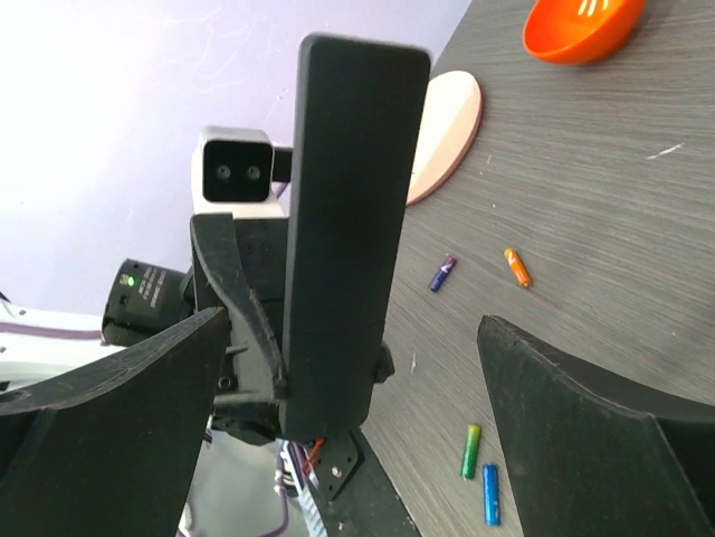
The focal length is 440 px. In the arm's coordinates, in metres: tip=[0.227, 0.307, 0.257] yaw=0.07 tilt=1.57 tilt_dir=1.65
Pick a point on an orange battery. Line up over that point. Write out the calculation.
Orange battery: at (512, 257)
Spot straight below the gripper: (653, 459)
Gap right in the picture ~ -0.044 m
Gap up in the picture ~ 0.184 m
Picture right, in the arm's axes = (cos(yaw), sin(yaw)) = (cos(0.07), sin(0.07)) = (0.998, 0.070)
Picture up, in the arm's axes = (-sin(yaw), cos(yaw)) = (-0.070, 0.998)
Move = gap right * picture right + gap up * picture up = -0.044 * (0.998, 0.070) + 0.184 * (-0.070, 0.998) = (-0.057, 0.181) m
Goal = tip + move = (0.227, 0.307) + (-0.057, 0.181) = (0.170, 0.488) m
Length of the move = sqrt((-0.057)**2 + 0.181**2) = 0.190 m
Lined up to begin with (within 0.02 m)? 0.190 >= 0.02, so no
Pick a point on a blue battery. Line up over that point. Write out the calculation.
Blue battery: at (489, 472)
Spot straight below the gripper: (653, 459)
Gap right in the picture ~ -0.114 m
Gap up in the picture ~ 0.013 m (as if seen from straight overhead; perspective puts the point's pixel below the landing spot)
Picture right, in the arm's axes = (cos(yaw), sin(yaw)) = (cos(0.07), sin(0.07)) = (0.998, 0.070)
Picture up, in the arm's axes = (-sin(yaw), cos(yaw)) = (-0.070, 0.998)
Move = gap right * picture right + gap up * picture up = -0.114 * (0.998, 0.070) + 0.013 * (-0.070, 0.998) = (-0.115, 0.005) m
Goal = tip + move = (0.227, 0.307) + (-0.115, 0.005) = (0.112, 0.312) m
Length of the move = sqrt((-0.115)**2 + 0.005**2) = 0.115 m
Lined up to begin with (within 0.02 m)? 0.115 >= 0.02, so no
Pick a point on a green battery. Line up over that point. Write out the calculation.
Green battery: at (470, 453)
Spot straight below the gripper: (653, 459)
Gap right in the picture ~ -0.130 m
Gap up in the picture ~ 0.031 m
Picture right, in the arm's axes = (cos(yaw), sin(yaw)) = (cos(0.07), sin(0.07)) = (0.998, 0.070)
Picture up, in the arm's axes = (-sin(yaw), cos(yaw)) = (-0.070, 0.998)
Move = gap right * picture right + gap up * picture up = -0.130 * (0.998, 0.070) + 0.031 * (-0.070, 0.998) = (-0.132, 0.022) m
Goal = tip + move = (0.227, 0.307) + (-0.132, 0.022) = (0.095, 0.329) m
Length of the move = sqrt((-0.132)**2 + 0.022**2) = 0.134 m
Lined up to begin with (within 0.02 m)? 0.134 >= 0.02, so no
